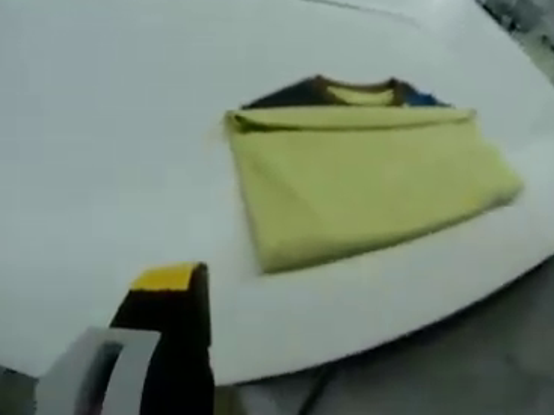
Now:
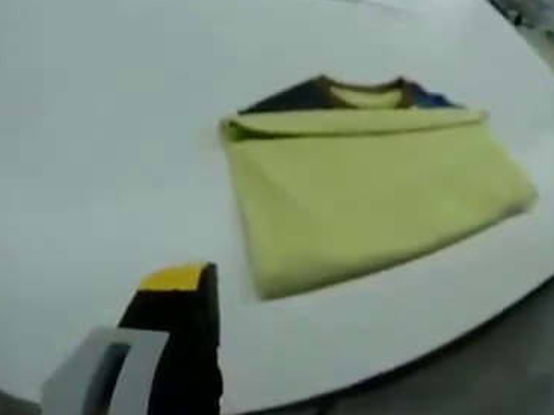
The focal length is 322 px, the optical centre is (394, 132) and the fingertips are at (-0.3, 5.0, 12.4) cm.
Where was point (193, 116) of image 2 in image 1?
[199, 111]
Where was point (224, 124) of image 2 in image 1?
[229, 117]
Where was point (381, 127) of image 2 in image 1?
[374, 123]
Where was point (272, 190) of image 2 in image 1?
[273, 178]
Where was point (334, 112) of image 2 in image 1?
[330, 108]
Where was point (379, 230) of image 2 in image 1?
[373, 214]
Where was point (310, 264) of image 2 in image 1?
[309, 244]
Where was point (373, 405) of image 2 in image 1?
[370, 376]
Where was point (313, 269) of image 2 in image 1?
[312, 248]
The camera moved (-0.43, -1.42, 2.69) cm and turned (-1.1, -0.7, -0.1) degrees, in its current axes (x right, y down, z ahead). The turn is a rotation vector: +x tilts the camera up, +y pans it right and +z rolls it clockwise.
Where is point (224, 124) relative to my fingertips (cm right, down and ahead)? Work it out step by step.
In image 1: (229, 117)
Lens distortion: too large to triangulate
Estimated depth: about 27.8 cm
Right of the camera: about -16.4 cm
Down from the camera: about -0.8 cm
From the fingertips = (right, down, depth) - fingertips = (-16.4, -0.8, 27.8) - (-0.3, 5.0, 12.4) = (-16.1, -5.8, 15.4) cm
Between the fingers? no
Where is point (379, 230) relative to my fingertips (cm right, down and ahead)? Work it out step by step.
In image 1: (373, 214)
Lens distortion: small
With the camera's turn undone = (373, 214) rotated by (1.1, 0.7, 0.1) degrees = (377, 207)
Shift in y = 207 - 230 = -23 px
Pixels from centre = 207 - 132 = 75 px
Depth = (focal length * move down - pixels from centre * move ahead) / shift = (322 * (-1.42) - 75 * 2.69) / (-23) = (-457.24 - 201.75) / (-23) = -658.99 / (-23) = 28.7 cm
Right of the camera: about -1.4 cm
Down from the camera: about 9.0 cm
From the fingertips = (right, down, depth) - fingertips = (-1.4, 9.0, 28.7) - (-0.3, 5.0, 12.4) = (-1.1, 4.0, 16.3) cm
Between the fingers? no
